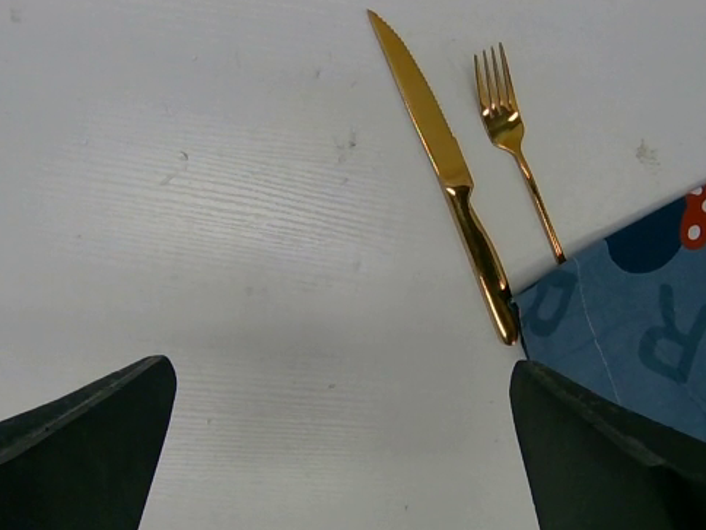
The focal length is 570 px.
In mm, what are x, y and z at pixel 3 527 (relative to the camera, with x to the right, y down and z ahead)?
(-49, 37, 78)

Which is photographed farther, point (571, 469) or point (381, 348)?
point (381, 348)

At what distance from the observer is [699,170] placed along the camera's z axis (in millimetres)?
374

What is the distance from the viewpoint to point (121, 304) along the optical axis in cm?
32.1

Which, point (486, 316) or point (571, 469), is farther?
point (486, 316)

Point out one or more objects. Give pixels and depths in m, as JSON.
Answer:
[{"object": "gold knife", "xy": [442, 167], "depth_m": 0.345}, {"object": "smaller gold fork", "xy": [515, 143], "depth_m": 0.353}]

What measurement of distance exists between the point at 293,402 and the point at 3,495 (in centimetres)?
26.3

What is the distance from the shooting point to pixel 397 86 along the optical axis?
1.122 feet

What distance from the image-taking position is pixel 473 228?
0.348m

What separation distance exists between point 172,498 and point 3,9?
28.2cm

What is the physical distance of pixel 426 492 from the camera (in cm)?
34.9

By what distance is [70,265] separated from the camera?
1.038 feet

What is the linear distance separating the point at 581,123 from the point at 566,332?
0.131 meters

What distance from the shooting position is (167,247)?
1.062 ft

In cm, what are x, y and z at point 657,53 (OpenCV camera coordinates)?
(19.4, -13.5, 36.7)

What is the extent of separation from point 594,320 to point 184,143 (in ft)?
0.891

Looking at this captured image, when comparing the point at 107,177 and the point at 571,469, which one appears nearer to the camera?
the point at 571,469

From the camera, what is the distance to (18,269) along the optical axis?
312 mm
